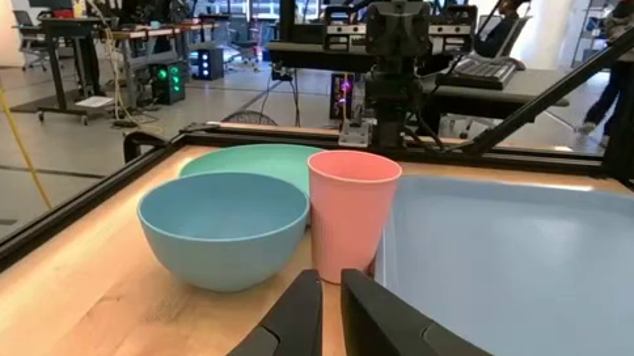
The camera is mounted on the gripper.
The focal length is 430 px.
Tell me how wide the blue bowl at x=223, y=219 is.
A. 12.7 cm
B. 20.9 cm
A
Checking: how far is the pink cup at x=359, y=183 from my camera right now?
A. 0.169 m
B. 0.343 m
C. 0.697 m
B
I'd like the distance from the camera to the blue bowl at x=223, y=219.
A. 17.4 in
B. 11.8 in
A
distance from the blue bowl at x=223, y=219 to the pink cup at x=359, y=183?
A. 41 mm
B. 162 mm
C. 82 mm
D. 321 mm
B
